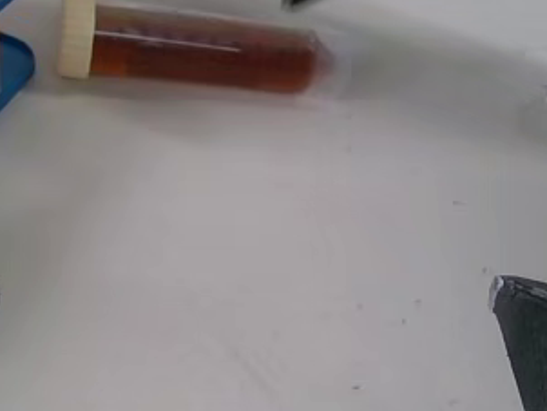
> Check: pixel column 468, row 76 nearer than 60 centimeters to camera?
yes
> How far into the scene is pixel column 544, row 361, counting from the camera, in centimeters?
9.3
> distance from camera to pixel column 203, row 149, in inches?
10.9
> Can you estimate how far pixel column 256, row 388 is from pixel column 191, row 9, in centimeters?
19.9
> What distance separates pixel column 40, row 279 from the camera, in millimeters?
213
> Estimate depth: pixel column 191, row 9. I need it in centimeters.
33.9
